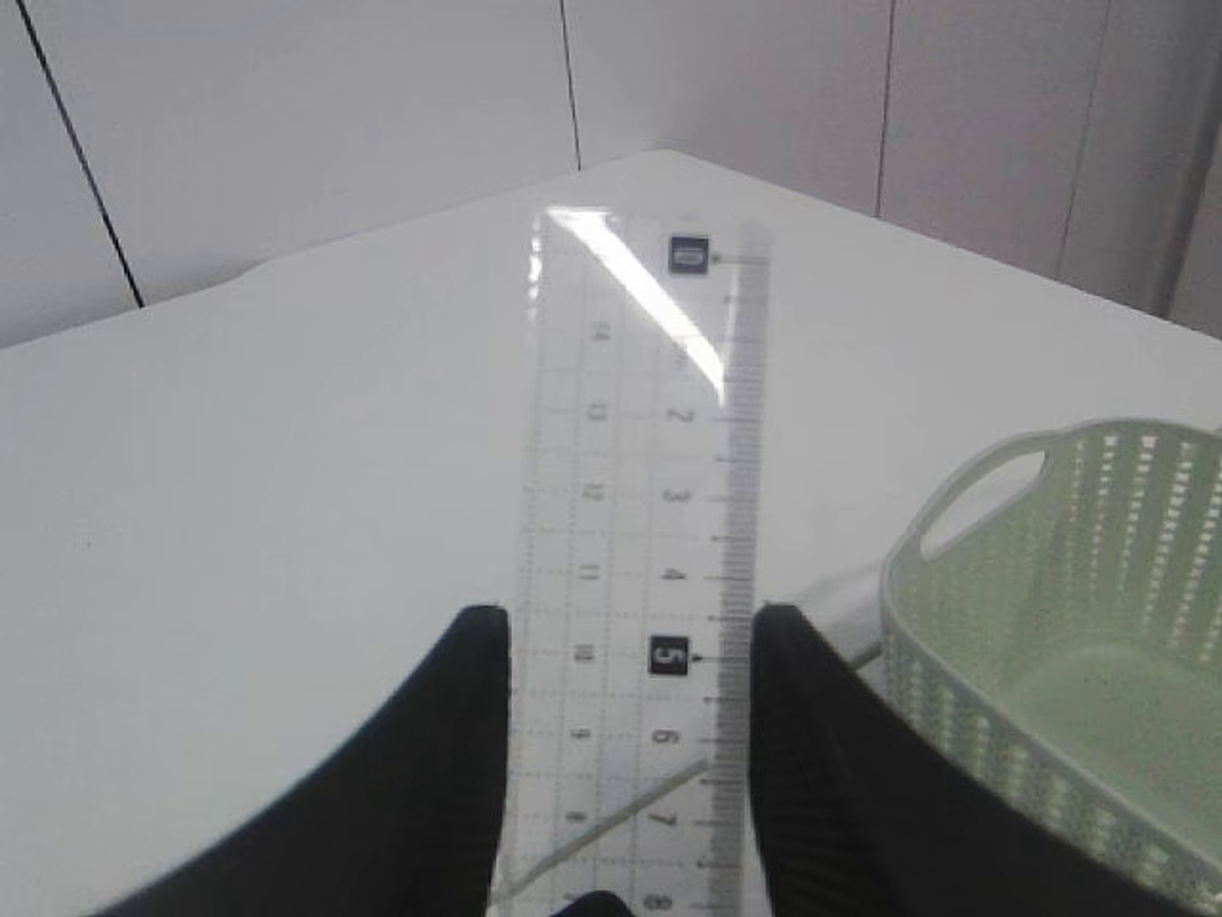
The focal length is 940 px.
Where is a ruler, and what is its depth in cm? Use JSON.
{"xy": [634, 606], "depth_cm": 11.8}
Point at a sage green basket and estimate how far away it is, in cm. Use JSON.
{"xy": [1054, 639], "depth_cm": 35.3}
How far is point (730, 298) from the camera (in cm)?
11.6
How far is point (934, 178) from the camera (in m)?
1.174
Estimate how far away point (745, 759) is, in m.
0.120
